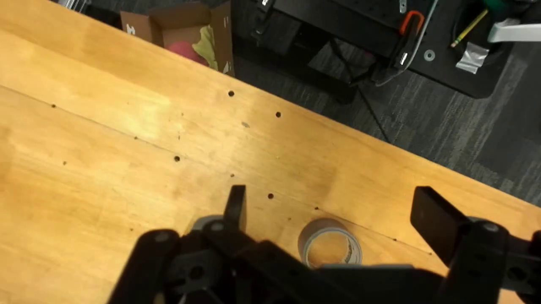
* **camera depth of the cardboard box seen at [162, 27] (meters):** 1.308
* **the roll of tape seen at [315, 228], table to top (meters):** 0.043
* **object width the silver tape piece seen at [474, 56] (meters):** 0.038
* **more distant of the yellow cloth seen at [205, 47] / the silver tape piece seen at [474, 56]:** yellow cloth
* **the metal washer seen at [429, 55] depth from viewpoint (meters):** 0.538
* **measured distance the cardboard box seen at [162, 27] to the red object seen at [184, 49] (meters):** 0.119
